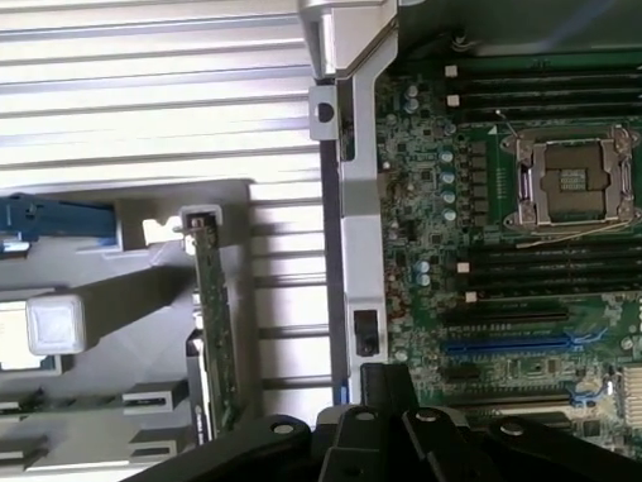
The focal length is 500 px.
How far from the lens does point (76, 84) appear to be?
0.39m

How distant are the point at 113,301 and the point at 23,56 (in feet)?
0.76

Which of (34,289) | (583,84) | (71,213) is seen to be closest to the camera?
(71,213)

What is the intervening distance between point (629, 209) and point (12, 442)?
48.1 cm

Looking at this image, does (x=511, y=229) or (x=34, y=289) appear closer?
(x=511, y=229)

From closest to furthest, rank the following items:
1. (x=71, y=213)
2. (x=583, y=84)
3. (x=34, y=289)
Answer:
(x=71, y=213)
(x=583, y=84)
(x=34, y=289)

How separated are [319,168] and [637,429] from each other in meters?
0.30

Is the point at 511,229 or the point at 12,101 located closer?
the point at 511,229

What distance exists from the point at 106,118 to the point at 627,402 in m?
0.44

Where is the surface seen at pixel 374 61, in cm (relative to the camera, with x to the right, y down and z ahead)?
(2.4, -8.0, 21.8)

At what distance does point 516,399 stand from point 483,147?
0.18 m

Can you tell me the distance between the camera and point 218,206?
340 mm

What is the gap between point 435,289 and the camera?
1.160 ft

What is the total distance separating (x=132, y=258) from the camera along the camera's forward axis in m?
0.38

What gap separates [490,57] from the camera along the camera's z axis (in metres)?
0.34

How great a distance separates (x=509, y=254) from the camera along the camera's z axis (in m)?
0.35

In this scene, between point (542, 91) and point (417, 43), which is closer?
point (417, 43)

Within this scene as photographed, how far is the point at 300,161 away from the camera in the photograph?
37.7 centimetres

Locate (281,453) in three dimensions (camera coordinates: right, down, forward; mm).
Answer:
(-8, 43, 102)

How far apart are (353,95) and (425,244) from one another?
16.0 cm

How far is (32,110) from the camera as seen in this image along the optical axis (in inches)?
15.30

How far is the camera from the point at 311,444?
109mm

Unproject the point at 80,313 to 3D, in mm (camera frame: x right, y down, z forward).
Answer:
(-115, 34, 245)
